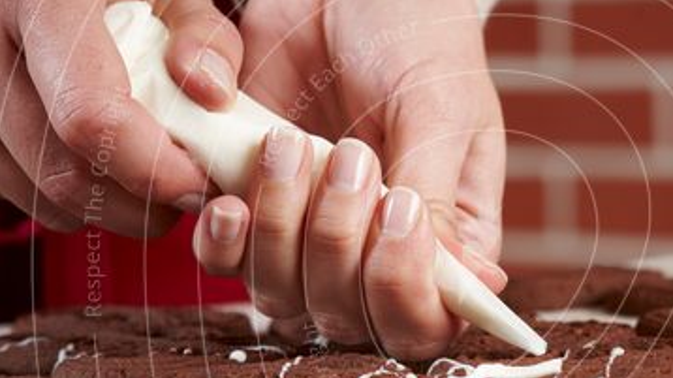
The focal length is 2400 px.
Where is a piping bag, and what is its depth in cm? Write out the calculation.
Position in the image: (245, 143)
Opposite edges: (106, 15), (542, 354)
Size in the image = √((542 - 106)² + (354 - 15)²) = 552 px
Actual size ≈ 17.0 cm
Distance = focal length · actual size / size in the image = 2400 · 17.0 / 552 = 73.9 cm
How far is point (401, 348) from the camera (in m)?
0.743
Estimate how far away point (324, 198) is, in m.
0.714
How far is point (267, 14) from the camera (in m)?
0.839
